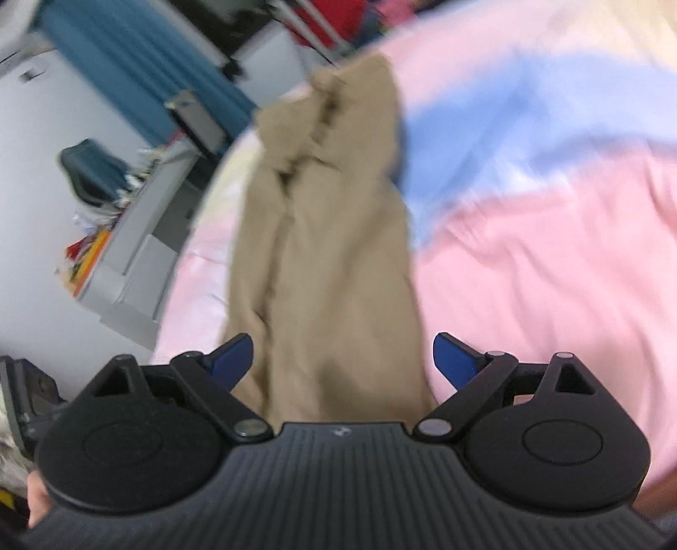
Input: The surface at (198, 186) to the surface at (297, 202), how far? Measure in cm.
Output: 181.1
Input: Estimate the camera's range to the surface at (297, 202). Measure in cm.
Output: 38.0
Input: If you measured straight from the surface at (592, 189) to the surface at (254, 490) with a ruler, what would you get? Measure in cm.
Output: 24.4
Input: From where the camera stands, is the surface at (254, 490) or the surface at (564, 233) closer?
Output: surface at (254, 490)
